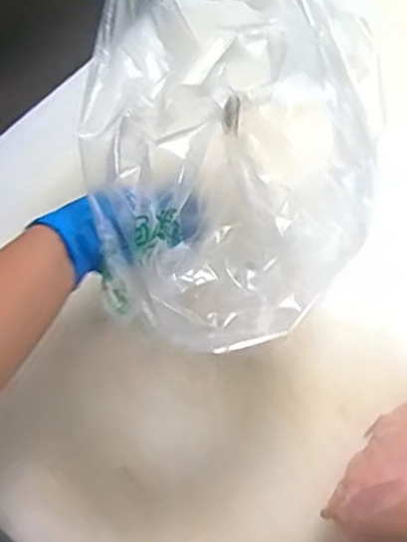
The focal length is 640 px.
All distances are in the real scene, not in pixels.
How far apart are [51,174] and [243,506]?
17.51 inches

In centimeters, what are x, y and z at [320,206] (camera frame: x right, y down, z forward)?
(9.3, -5.2, 51.3)

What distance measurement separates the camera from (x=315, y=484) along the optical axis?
1.828 feet

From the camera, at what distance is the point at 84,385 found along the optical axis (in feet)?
2.087

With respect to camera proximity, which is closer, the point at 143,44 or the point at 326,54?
the point at 326,54

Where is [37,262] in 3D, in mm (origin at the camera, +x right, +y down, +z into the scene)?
(-124, -7, 478)

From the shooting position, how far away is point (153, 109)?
557 millimetres

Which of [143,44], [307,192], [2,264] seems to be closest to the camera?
[2,264]

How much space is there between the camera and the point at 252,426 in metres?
0.605

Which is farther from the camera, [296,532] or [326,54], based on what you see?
[296,532]

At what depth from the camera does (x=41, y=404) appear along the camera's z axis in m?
0.625

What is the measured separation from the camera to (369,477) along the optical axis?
0.496 meters

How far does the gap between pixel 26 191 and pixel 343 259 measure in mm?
427

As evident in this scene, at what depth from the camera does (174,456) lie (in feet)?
1.967

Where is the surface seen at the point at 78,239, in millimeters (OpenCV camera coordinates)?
(-103, -26, 527)

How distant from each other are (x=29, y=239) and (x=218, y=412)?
248mm

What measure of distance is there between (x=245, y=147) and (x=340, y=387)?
24.7cm

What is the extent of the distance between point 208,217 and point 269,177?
0.083 meters

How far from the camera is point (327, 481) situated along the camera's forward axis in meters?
0.557

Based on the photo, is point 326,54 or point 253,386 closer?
point 326,54

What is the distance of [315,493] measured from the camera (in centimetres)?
55.3

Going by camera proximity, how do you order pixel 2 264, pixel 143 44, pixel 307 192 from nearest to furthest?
1. pixel 2 264
2. pixel 307 192
3. pixel 143 44

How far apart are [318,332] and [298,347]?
0.095 ft
